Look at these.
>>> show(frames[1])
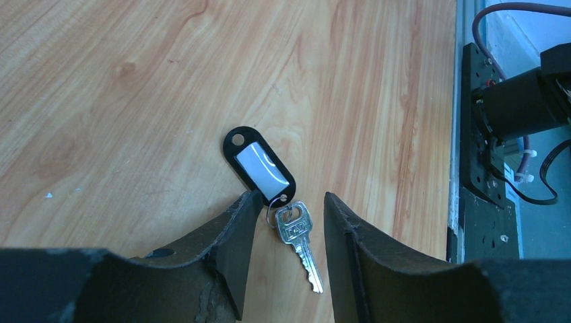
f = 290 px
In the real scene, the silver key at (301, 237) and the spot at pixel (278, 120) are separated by 0.07 m, point to point.
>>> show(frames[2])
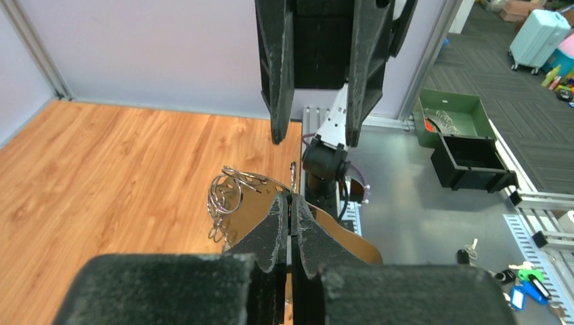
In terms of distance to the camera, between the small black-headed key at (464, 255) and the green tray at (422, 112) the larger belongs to the green tray.
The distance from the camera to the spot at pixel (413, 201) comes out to 0.67 m.
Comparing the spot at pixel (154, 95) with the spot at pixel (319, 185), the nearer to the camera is the spot at pixel (319, 185).
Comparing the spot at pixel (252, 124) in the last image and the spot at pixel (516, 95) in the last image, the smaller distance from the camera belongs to the spot at pixel (252, 124) in the last image.
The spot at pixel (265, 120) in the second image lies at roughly 0.83 m from the camera.
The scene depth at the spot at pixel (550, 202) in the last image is 0.67 m.
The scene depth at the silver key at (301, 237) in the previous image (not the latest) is 0.16 m.
